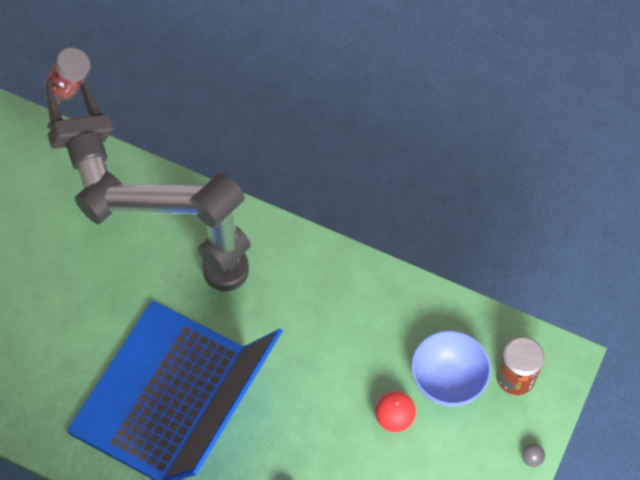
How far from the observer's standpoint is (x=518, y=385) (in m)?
2.714

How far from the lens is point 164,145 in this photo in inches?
149.37

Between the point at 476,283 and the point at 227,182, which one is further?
the point at 476,283

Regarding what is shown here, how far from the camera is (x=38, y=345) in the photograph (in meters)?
2.782

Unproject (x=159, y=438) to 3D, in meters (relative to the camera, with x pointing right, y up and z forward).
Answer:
(-0.289, -0.358, 2.693)

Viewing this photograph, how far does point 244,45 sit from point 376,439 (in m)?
1.534

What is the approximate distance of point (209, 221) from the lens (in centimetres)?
261.4

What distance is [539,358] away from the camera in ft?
8.789

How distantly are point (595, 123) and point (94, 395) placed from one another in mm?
1699

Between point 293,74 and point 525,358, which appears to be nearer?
point 525,358

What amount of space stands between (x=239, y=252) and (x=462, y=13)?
1498 mm

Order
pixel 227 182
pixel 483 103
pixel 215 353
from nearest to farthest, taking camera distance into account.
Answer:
pixel 227 182
pixel 215 353
pixel 483 103

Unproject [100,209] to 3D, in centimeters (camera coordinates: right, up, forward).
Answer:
(-39.2, 5.5, 267.0)

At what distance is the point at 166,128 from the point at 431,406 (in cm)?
135.9

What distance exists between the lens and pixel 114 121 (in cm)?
382.2

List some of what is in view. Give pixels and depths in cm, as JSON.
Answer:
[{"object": "bowl", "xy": [451, 368], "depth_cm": 278.0}, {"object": "can", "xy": [520, 366], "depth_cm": 267.1}]

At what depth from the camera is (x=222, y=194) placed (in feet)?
8.514

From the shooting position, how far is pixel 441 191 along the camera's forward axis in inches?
147.84
